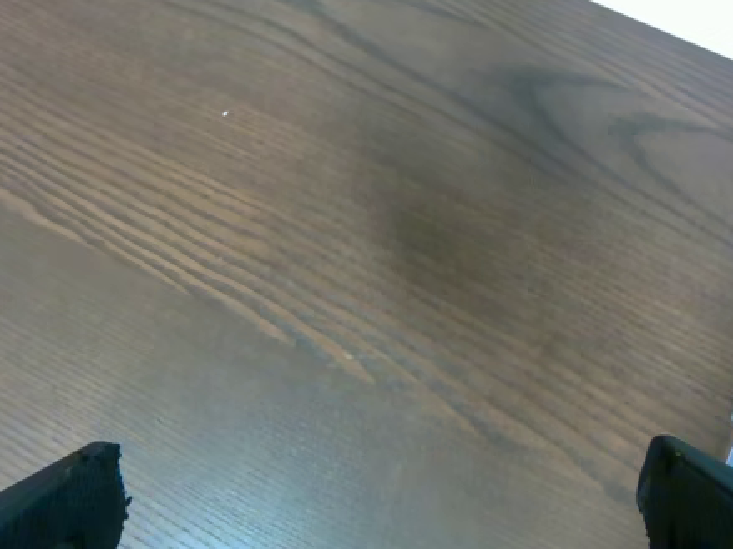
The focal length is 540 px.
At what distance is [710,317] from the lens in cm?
37.7

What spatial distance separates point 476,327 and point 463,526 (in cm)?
12.6

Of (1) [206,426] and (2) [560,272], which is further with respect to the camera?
(2) [560,272]

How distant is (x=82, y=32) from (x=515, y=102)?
33.2 cm

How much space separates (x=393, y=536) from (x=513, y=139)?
288 millimetres

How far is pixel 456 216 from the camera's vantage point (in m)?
0.386

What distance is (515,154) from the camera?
15.78 inches

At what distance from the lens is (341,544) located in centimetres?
32.8

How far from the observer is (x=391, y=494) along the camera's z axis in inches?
13.26

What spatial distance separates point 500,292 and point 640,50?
236 millimetres

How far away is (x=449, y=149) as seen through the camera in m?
0.399

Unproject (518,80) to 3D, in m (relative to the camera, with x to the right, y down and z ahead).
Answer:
(0.117, -0.149, 0.417)

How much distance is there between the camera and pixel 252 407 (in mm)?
346

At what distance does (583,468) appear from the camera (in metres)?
0.347

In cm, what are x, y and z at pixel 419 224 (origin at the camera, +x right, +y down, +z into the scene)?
(3.8, -3.5, 38.3)

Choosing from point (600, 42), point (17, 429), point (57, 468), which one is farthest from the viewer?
point (600, 42)

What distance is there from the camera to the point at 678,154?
408mm

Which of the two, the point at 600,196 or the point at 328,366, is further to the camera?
the point at 600,196

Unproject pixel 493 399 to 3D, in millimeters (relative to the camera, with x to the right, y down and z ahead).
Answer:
(83, 82, 355)

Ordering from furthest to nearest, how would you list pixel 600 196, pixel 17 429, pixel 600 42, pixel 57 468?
pixel 600 42 → pixel 600 196 → pixel 17 429 → pixel 57 468

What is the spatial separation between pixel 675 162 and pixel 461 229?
17.6 centimetres

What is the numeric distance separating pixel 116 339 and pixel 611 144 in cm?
38.0

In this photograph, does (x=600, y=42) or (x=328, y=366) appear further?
(x=600, y=42)
